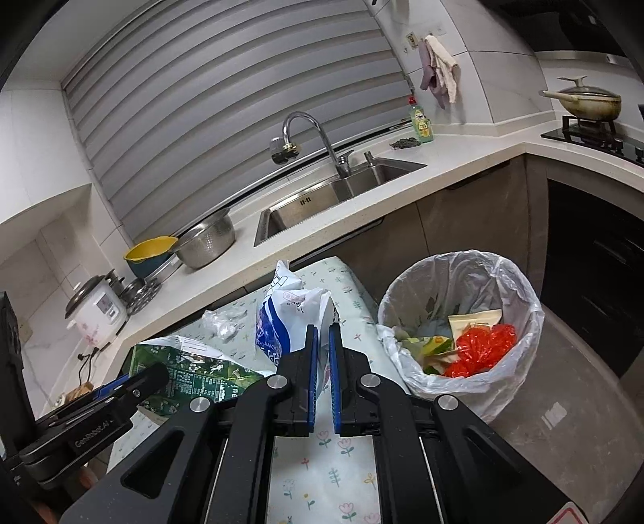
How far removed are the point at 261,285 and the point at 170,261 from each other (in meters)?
0.594

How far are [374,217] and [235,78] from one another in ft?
3.014

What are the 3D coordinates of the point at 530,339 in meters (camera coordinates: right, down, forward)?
(0.259, 0.086, 0.223)

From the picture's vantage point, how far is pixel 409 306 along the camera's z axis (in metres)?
0.443

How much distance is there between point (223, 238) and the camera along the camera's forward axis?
0.783m

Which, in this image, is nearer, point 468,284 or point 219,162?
point 468,284

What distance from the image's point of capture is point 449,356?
1.206 ft

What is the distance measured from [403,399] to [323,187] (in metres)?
1.032

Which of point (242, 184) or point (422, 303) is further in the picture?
point (242, 184)

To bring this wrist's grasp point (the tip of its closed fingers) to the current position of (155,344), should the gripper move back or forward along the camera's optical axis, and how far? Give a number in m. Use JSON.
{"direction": "forward", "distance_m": 0.023}

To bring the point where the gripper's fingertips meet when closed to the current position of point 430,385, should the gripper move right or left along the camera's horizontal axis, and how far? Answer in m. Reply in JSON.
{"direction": "right", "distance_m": 0.121}

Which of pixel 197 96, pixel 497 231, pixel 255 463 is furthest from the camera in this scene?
pixel 197 96

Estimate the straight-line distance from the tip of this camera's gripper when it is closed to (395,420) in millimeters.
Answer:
74

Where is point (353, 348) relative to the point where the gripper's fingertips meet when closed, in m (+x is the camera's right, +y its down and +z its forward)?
(0.042, 0.074, 0.212)

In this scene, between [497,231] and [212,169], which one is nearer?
[497,231]

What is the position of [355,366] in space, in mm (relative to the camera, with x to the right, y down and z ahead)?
(12, 35, 87)

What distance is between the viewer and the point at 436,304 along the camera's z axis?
47.4cm

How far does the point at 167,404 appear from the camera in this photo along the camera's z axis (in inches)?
5.74

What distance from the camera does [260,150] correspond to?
1.012m

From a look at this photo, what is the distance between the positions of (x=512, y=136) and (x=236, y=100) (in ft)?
3.755

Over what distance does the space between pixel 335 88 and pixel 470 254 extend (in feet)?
3.307

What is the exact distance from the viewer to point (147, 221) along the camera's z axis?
1.031 meters

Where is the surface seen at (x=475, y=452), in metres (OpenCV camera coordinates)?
(0.042, 0.050, 0.046)

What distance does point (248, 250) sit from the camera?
27.22 inches

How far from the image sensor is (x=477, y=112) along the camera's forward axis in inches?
27.18

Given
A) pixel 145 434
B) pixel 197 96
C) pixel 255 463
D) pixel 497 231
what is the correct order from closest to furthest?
pixel 255 463 → pixel 145 434 → pixel 497 231 → pixel 197 96

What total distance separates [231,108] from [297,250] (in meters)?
0.812
